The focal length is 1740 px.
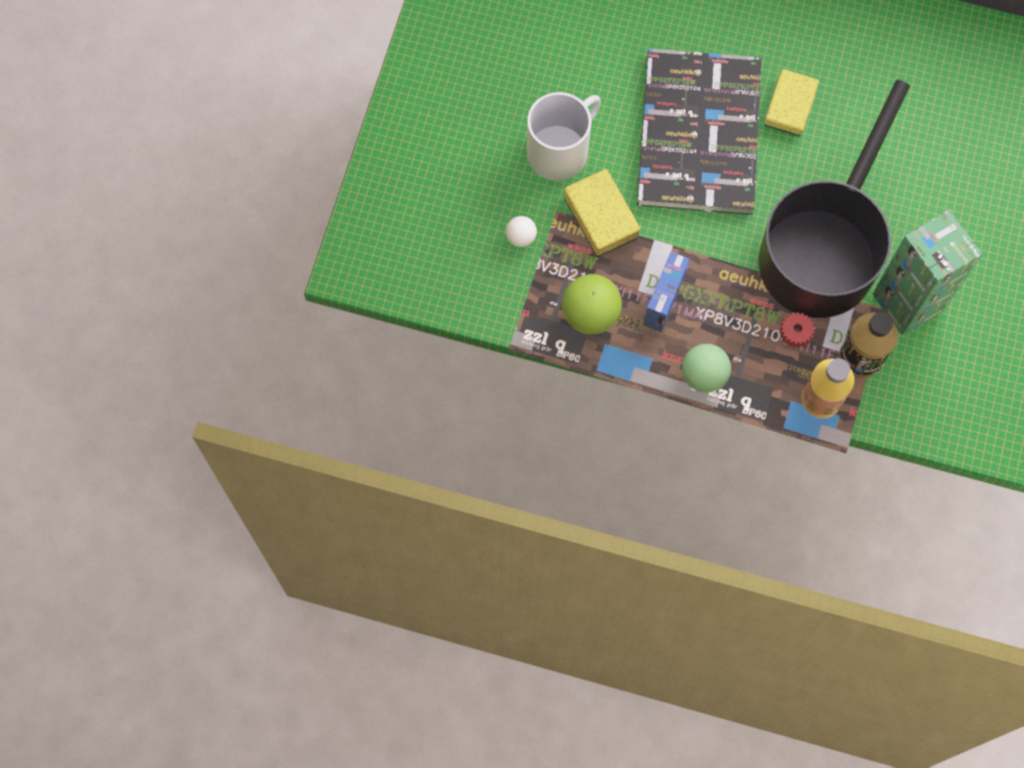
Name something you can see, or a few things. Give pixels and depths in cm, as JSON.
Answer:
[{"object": "sponge", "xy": [791, 103], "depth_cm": 251.1}, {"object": "pot", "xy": [830, 235], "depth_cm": 246.9}]

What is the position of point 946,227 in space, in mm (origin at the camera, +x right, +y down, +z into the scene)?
(562, -202, 2251)

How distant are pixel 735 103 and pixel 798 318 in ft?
1.11

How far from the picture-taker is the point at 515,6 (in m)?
2.59

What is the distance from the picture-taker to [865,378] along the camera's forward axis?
2.41 metres

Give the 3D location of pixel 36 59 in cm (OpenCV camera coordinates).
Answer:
(-91.1, -62.1, 333.2)

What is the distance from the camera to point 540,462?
3.09 m

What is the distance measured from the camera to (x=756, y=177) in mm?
2502

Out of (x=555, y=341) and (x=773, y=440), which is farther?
(x=773, y=440)

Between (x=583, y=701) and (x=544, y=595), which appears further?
(x=583, y=701)

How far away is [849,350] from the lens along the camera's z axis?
92.61 inches

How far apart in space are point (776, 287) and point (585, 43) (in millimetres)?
478

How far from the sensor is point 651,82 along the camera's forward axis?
2.53 meters

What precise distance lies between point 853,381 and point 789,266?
0.742ft

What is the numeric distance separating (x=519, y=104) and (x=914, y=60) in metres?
0.59

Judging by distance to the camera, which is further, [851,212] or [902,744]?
[902,744]

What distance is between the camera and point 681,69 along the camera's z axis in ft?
8.31

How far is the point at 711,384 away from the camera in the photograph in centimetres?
235.1
